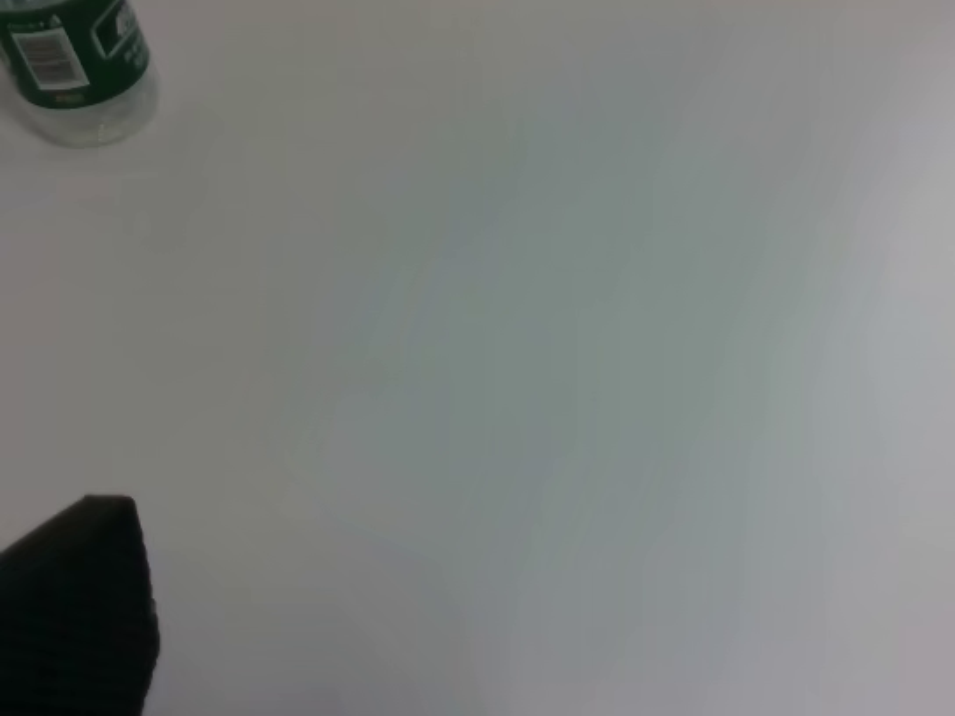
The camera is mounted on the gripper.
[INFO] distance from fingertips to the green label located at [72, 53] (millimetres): 339
